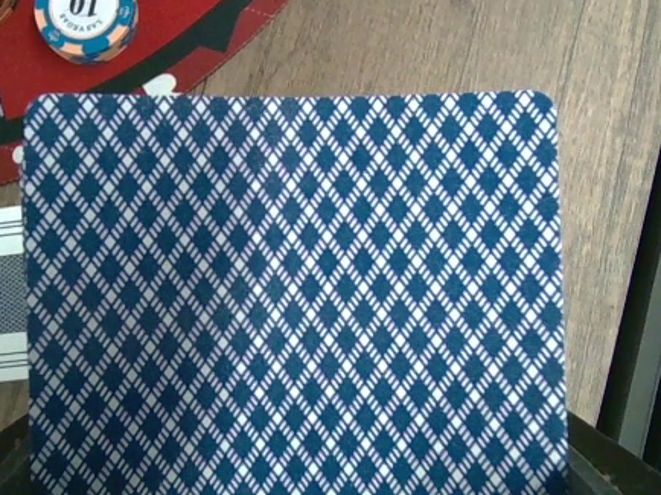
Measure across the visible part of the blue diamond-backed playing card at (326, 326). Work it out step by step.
Physical size ~ 6.0 cm
Opposite edges: (29, 328), (562, 325)
Size in pixels = sqrt((562 - 29)**2 + (328 - 325)**2) = 533 px
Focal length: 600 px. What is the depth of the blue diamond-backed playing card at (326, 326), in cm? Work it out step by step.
Depth = focal length * physical size / size in pixels = 600 * 6.0 / 533 = 6.8 cm
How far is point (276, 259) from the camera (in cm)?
6.7
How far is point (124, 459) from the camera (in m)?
0.066
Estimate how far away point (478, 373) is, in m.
0.067
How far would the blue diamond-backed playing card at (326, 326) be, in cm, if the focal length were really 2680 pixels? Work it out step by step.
Depth = focal length * physical size / size in pixels = 2680 * 6.0 / 533 = 30.2 cm
